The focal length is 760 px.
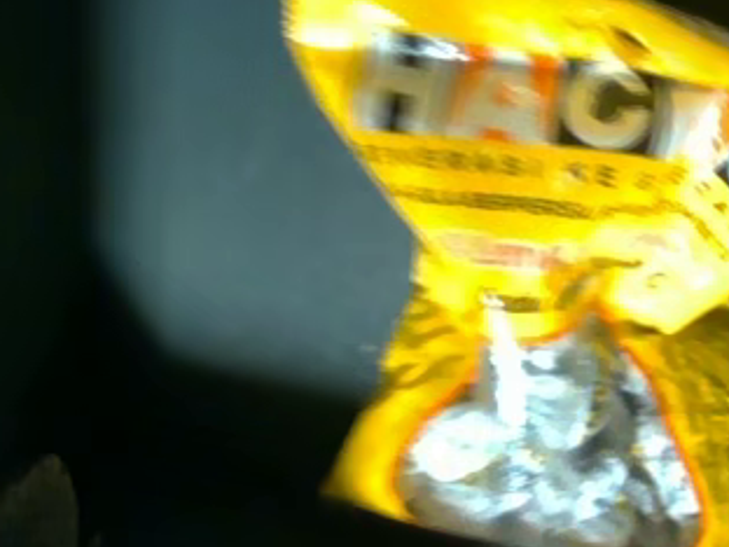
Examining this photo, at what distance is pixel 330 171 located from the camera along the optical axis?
0.189 meters

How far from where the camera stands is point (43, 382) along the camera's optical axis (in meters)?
0.202

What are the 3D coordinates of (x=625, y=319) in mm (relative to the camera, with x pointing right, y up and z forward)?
(55, -9, 156)

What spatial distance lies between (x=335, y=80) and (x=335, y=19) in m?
0.010

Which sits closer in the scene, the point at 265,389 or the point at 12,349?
the point at 12,349

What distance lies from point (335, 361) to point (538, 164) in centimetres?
10.1

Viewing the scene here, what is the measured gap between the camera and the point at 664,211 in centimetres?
12.7

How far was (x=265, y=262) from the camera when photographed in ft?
0.666

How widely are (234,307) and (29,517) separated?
0.121 meters

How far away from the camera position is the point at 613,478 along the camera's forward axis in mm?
164

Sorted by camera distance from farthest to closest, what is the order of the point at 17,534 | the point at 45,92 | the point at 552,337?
the point at 45,92 > the point at 552,337 > the point at 17,534

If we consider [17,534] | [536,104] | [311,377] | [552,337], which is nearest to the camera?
[17,534]

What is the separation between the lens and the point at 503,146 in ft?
0.405

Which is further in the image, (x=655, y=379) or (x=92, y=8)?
(x=92, y=8)

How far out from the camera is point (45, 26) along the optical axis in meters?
0.176

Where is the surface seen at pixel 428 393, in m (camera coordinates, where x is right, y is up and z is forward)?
(0.015, -0.027, 0.171)

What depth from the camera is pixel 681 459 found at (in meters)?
0.160

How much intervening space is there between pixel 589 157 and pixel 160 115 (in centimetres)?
11.7

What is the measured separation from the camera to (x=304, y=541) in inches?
8.30

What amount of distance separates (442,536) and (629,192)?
12.6 cm

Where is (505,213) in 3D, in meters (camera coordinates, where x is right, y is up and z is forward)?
(0.024, 0.010, 0.128)

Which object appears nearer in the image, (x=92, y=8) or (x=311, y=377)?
(x=92, y=8)

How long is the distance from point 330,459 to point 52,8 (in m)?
0.136
